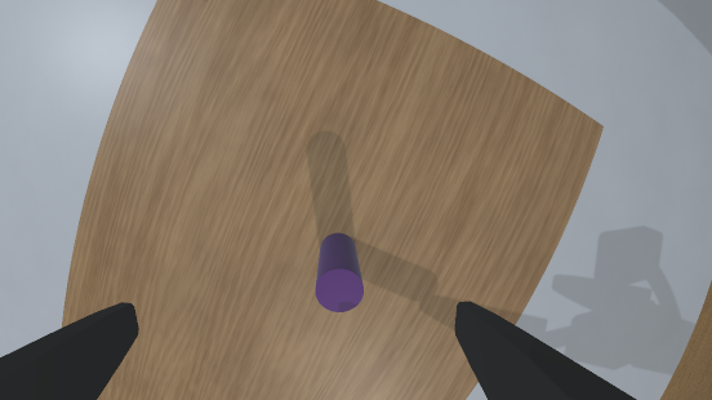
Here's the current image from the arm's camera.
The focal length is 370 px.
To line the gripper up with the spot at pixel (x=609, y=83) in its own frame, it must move 9.9 cm up.
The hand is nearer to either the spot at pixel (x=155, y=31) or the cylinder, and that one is the cylinder.
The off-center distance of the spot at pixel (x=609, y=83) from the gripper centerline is 23.4 cm to the right.
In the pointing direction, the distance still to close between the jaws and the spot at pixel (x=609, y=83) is 13.2 cm.
